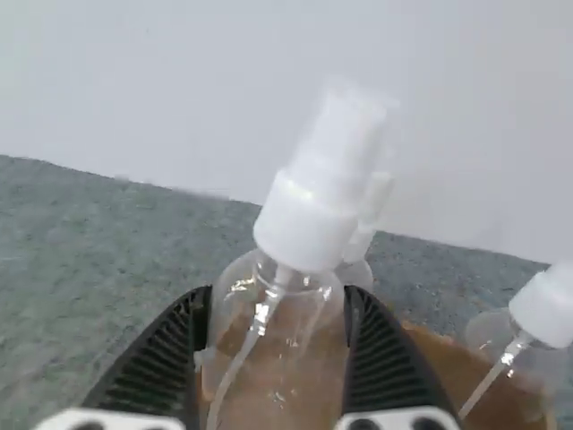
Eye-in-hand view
point (51, 46) depth (from camera): 40.6 cm
range to point (232, 121): 42.0 cm
true distance point (49, 199) to point (73, 294): 15.2 cm
